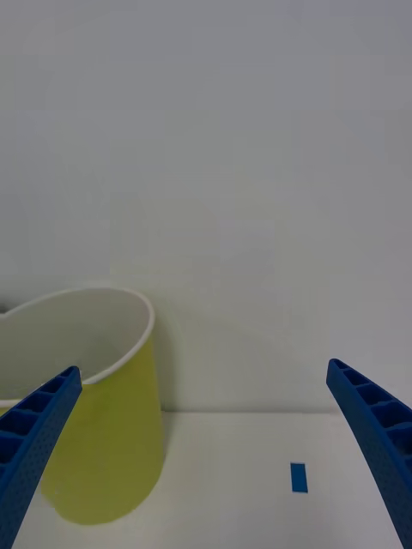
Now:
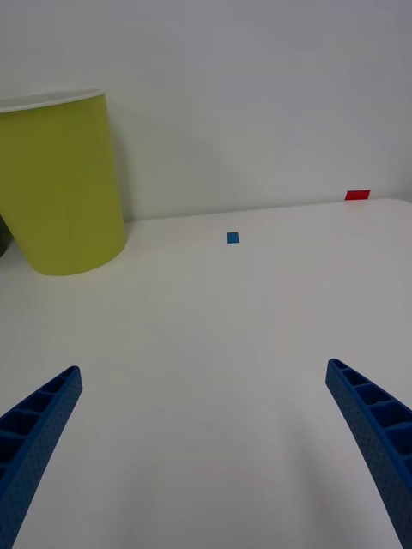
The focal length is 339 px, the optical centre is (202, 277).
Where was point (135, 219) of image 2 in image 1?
[176, 410]
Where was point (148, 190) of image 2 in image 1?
[195, 383]
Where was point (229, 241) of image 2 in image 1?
[294, 485]
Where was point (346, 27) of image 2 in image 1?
out of view
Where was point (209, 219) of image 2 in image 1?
[266, 424]
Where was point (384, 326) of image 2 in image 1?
out of view
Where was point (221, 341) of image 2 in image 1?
out of view
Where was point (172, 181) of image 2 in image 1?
[224, 377]
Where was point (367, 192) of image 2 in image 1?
out of view
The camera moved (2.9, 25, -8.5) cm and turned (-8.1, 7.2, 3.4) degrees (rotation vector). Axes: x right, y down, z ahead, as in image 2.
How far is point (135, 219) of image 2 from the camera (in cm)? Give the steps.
In image 1: (176, 410)
Lens distortion: small
With the camera's turn undone = (176, 410) rotated by (8.1, -7.2, -3.4) degrees = (141, 361)
Disparity in y = 361 - 219 = 142 px
Pixels from centre = 361 - 277 = 84 px
Depth = (focal length · move down - pixels from centre · move ahead) / disparity = (339 · 25 - 84 · (-8.5)) / 142 = (8475 - (-714)) / 142 = 9189 / 142 = 64.7 cm
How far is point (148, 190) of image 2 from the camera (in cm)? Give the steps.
In image 1: (195, 383)
Lens distortion: small
With the camera's turn undone = (195, 383) rotated by (8.1, -7.2, -3.4) degrees = (158, 334)
Disparity in y = 334 - 190 = 144 px
Pixels from centre = 334 - 277 = 57 px
Depth = (focal length · move down - pixels from centre · move ahead) / disparity = (339 · 25 - 57 · (-8.5)) / 144 = (8475 - (-484.5)) / 144 = 8959.5 / 144 = 62.2 cm
